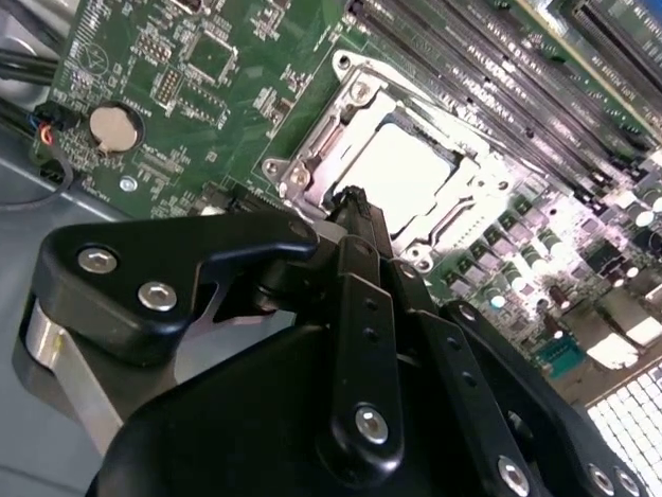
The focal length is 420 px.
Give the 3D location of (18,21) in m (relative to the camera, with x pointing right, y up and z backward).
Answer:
(-0.134, 0.097, -0.177)

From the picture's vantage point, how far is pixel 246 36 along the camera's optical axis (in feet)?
0.549

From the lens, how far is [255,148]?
7.55 inches

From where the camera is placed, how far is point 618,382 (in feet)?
0.739

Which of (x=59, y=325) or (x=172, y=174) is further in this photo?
(x=172, y=174)

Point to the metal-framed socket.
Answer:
(308, 155)

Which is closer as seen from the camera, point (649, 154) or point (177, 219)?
point (177, 219)

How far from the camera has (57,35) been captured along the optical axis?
180 mm

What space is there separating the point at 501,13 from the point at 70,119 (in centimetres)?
18.3

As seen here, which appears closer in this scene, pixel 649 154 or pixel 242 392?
pixel 242 392

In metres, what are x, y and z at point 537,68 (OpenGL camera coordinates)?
(0.085, 0.074, -0.172)

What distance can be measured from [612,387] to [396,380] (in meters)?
0.212

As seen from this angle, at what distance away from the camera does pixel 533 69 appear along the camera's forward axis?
0.564 ft

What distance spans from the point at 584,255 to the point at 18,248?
0.294 metres

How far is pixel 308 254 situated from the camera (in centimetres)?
11.4

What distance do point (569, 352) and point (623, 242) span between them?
73 mm

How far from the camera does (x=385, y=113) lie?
0.579ft

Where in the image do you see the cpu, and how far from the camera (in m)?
(397, 171), 0.189 m

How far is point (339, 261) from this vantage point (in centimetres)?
11.2
